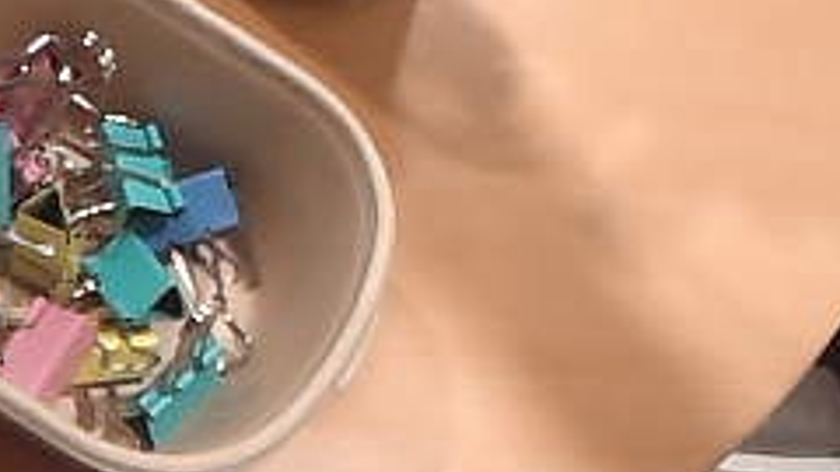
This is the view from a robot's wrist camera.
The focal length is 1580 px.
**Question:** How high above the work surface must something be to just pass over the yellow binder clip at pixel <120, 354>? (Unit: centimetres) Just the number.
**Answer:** 1.7

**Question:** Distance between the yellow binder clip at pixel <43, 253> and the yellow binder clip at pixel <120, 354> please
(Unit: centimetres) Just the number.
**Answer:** 3.0

